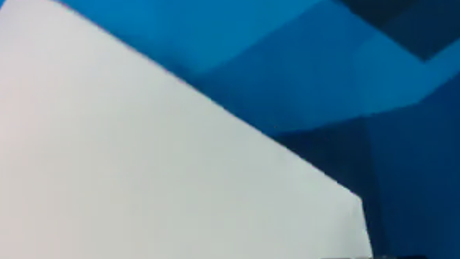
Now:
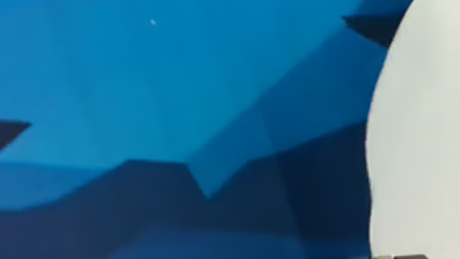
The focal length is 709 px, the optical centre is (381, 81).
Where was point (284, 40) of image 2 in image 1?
[256, 3]
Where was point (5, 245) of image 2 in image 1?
out of view
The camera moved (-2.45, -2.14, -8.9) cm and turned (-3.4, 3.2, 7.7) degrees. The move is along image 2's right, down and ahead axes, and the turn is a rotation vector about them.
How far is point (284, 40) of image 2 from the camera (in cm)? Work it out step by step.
Match in image 1: (256, 3)
Lens distortion: small
Corrected for the turn = (256, 3) rotated by (3.4, -3.2, -7.7) degrees = (201, -20)
Parallax in x = 201 - 284 = -83 px
Pixels from centre = 201 - 381 = -180 px
Depth = (focal length × move right - pixels from centre × move ahead) / parallax = (709 × (-2.45) - (-180) × (-8.9)) / (-83) = (-1737.05 - 1602) / (-83) = -3339.05 / (-83) = 40.2 cm
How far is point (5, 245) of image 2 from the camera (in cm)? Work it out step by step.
Match in image 1: out of view, so can't triangulate
Estimated depth ≈ 40.2 cm
